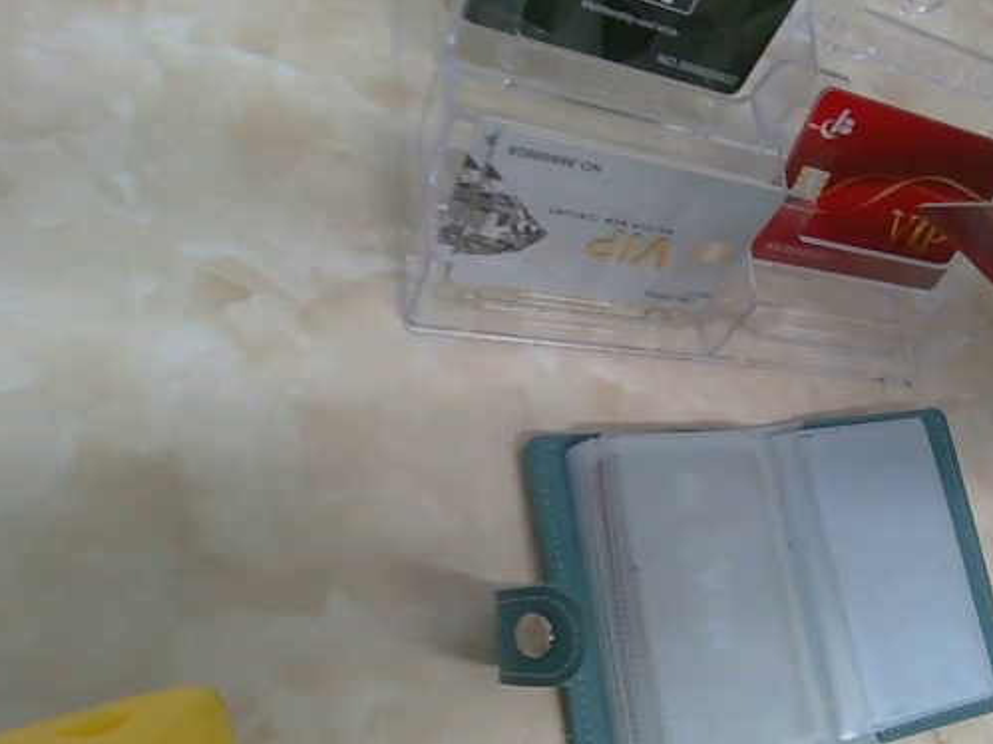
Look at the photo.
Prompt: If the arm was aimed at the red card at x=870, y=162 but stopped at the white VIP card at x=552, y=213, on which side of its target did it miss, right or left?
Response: Left

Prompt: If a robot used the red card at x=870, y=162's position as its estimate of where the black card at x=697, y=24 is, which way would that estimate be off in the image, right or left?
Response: Right

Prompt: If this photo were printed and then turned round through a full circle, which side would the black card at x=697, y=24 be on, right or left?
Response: Right

